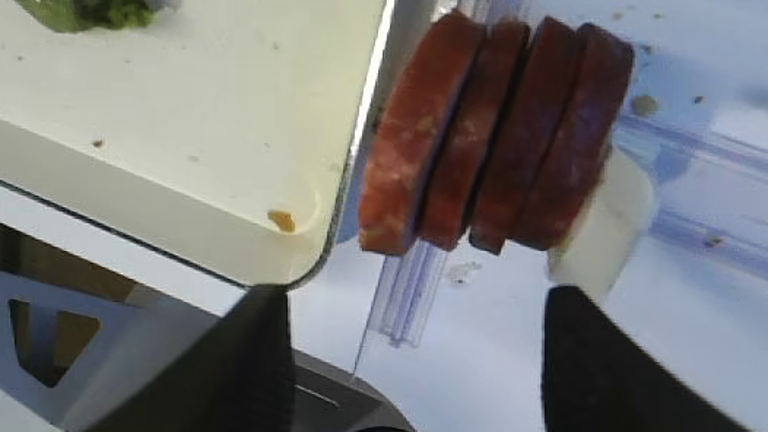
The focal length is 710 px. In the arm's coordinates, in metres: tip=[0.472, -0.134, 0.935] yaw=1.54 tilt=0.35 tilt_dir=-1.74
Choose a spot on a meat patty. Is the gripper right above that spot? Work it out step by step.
Meat patty: at (422, 101)
Where the gripper would land: (498, 206)
Offset right in the image ~ -0.015 m
Offset up in the image ~ 0.028 m
Image right, in the arm's axes = (cos(yaw), sin(yaw)) = (cos(1.54), sin(1.54)) = (0.031, 1.000)
Image up, in the arm's axes = (-sin(yaw), cos(yaw)) = (-1.000, 0.031)
Move = offset right * image right + offset up * image up = -0.015 * (0.031, 1.000) + 0.028 * (-1.000, 0.031) = (-0.028, -0.014) m
Goal = tip + move = (0.472, -0.134) + (-0.028, -0.014) = (0.444, -0.148) m
Distance to move = sqrt((-0.028)**2 + (-0.014)**2) = 0.031 m
Lined up (within 0.02 m)? 0.031 >= 0.02, so no
